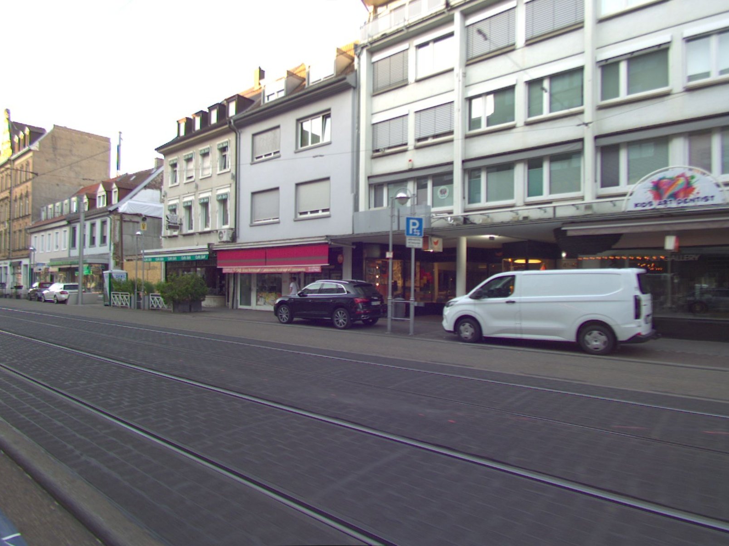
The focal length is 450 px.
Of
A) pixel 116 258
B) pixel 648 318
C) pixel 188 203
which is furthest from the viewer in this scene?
pixel 116 258

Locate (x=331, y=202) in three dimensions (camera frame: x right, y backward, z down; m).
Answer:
(-1.58, -21.25, -3.20)

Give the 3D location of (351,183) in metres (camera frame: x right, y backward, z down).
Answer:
(-0.58, -20.67, -3.96)

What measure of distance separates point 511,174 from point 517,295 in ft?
21.8

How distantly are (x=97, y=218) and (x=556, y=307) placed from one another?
127ft

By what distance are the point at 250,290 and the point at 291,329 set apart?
940 centimetres

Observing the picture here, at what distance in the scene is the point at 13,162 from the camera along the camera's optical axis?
53.9m

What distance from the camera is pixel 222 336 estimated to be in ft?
39.5

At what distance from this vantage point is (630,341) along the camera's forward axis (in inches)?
405

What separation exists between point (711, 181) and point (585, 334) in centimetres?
516

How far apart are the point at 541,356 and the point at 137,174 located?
44743mm

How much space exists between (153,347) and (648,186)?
43.4ft

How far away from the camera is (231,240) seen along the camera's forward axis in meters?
25.8

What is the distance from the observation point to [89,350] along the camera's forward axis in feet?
29.8

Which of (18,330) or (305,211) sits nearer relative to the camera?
(18,330)

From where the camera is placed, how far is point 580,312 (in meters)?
10.9

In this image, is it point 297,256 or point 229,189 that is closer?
point 297,256

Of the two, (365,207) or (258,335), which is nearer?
(258,335)

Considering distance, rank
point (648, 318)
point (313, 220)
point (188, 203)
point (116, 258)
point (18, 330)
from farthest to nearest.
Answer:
point (116, 258), point (188, 203), point (313, 220), point (18, 330), point (648, 318)

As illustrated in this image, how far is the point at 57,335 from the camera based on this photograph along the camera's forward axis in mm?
11475

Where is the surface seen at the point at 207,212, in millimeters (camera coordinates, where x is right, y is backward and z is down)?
(-10056, -28566, -3799)

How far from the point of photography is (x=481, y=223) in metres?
17.3

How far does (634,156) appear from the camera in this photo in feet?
47.7
